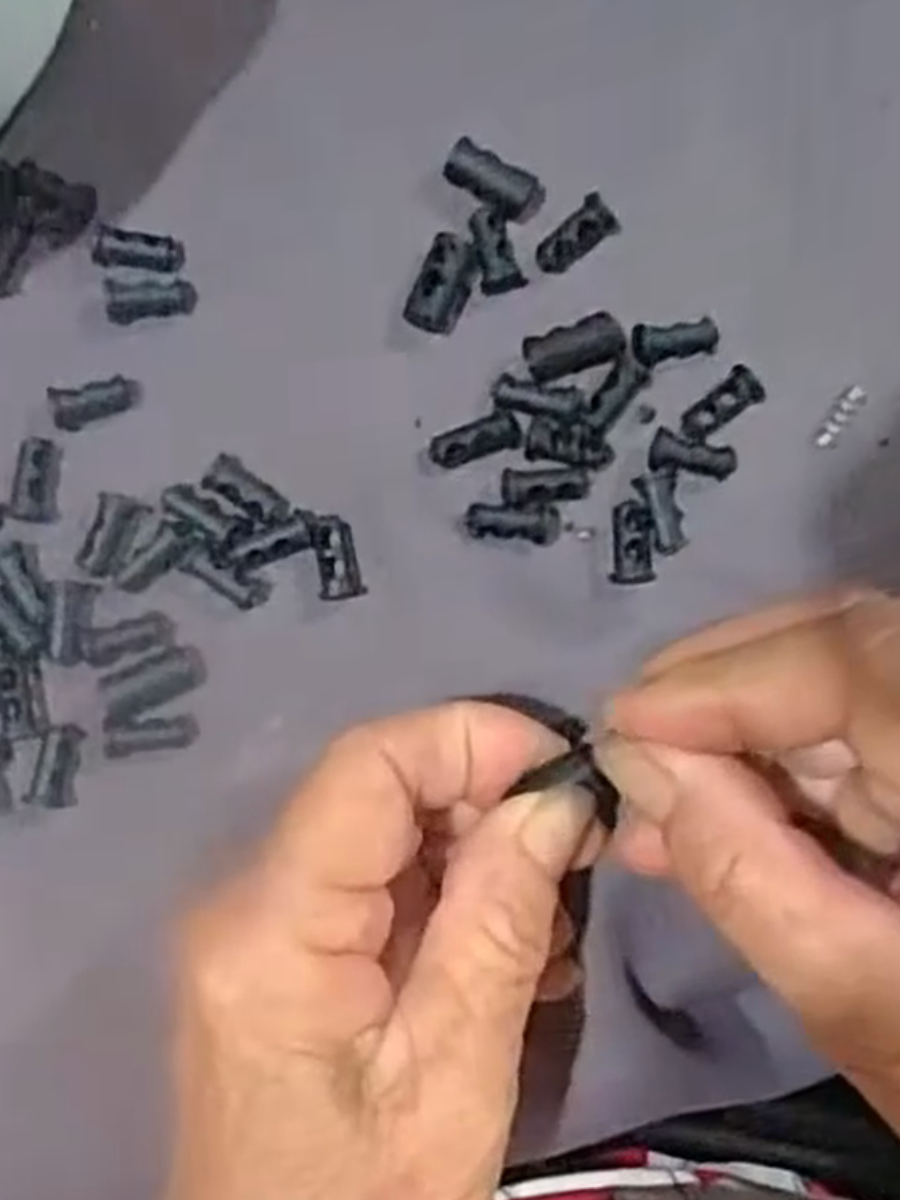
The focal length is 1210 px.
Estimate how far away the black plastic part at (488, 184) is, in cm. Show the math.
Edge pixels: (448, 154), (540, 207)
Physical size ~ 2.2 cm
Size in the image = sqrt((540 - 448)**2 + (207 - 154)**2) = 106 px
Distance = focal length * physical size / size in the image = 1210 * 2.2 / 106 = 25.1 cm
